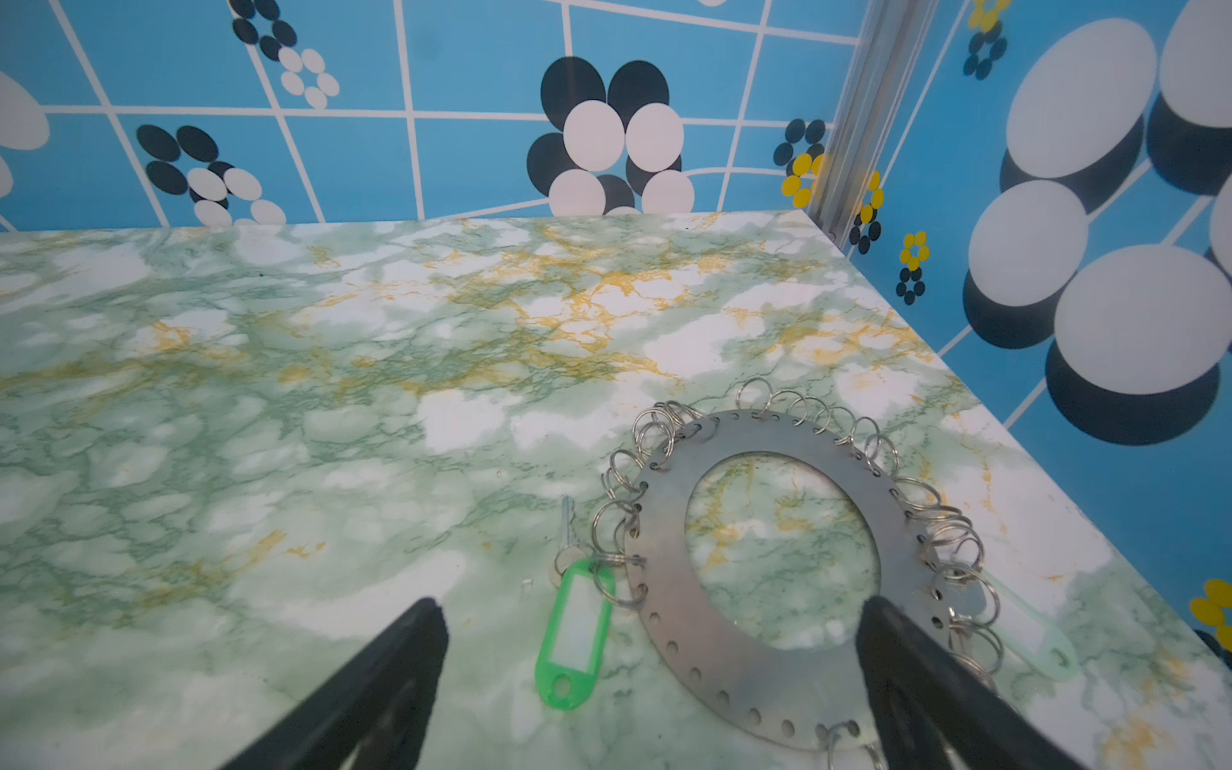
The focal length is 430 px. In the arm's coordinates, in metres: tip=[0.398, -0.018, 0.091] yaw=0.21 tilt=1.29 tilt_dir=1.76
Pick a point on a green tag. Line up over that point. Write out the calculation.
Green tag: at (571, 653)
Where the gripper would land: (629, 714)
Error right in the picture ~ -0.022 m
Error up in the picture ~ 0.017 m
Picture right, in the arm's axes = (cos(yaw), sin(yaw)) = (cos(0.21), sin(0.21)) = (0.978, 0.208)
Picture up, in the arm's axes = (-sin(yaw), cos(yaw)) = (-0.208, 0.978)
Move = error right * picture right + error up * picture up = -0.022 * (0.978, 0.208) + 0.017 * (-0.208, 0.978) = (-0.025, 0.012) m
Goal = tip + move = (0.398, -0.018) + (-0.025, 0.012) = (0.373, -0.006) m
Distance to move = sqrt((-0.025)**2 + 0.012**2) = 0.028 m
Lined up to begin with (within 0.02 m)? 0.028 >= 0.02, so no
